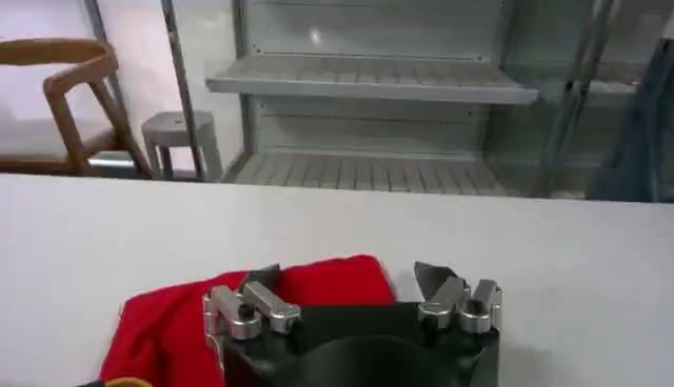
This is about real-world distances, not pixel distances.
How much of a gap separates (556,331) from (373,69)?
39.10 inches

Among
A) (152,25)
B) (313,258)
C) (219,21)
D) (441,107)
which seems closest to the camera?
(313,258)

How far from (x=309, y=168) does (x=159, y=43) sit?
873 millimetres

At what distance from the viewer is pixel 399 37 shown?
3.888 feet

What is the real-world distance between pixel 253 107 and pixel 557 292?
50.69 inches

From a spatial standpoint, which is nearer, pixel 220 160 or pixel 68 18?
pixel 220 160

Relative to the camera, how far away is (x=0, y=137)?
119.4 cm

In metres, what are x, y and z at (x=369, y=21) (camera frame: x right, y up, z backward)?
(0.094, 0.601, -1.169)

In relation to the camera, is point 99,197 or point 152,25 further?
point 152,25

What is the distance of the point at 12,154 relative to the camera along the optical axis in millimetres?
1098

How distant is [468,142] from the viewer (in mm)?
1325

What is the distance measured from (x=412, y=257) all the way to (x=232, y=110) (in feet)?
3.596

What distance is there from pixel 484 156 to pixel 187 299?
130.2 centimetres

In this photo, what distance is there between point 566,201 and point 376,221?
176mm

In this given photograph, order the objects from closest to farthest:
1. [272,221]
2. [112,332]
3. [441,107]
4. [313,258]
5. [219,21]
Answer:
[112,332]
[313,258]
[272,221]
[219,21]
[441,107]

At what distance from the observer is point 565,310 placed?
20.3 centimetres

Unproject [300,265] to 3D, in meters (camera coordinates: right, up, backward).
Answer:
(-0.027, -0.043, -0.228)

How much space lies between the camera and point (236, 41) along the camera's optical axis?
1.187 meters

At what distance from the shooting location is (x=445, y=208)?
29.7 centimetres

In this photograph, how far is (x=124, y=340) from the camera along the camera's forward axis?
0.579ft

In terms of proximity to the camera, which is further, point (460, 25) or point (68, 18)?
point (68, 18)

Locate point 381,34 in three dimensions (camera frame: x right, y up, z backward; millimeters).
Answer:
(138, 567, -1186)

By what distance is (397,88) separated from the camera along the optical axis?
0.918 metres
